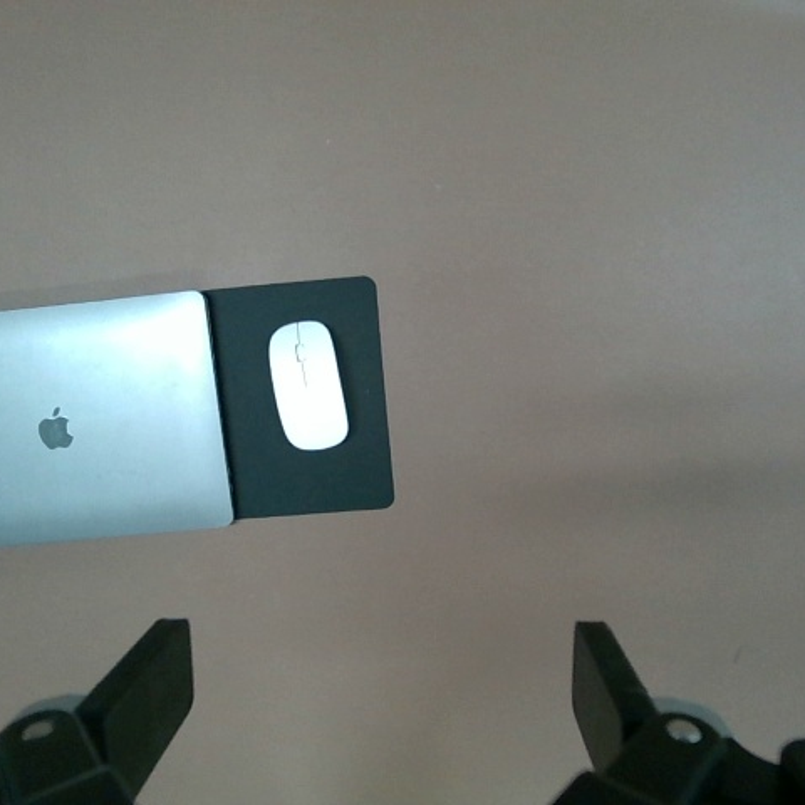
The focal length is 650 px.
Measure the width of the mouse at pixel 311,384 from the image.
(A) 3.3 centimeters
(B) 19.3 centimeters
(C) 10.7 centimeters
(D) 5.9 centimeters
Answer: (D)
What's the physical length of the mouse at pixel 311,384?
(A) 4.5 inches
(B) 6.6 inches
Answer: (A)
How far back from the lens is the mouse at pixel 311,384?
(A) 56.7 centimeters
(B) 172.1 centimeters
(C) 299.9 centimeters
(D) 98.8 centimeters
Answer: (A)
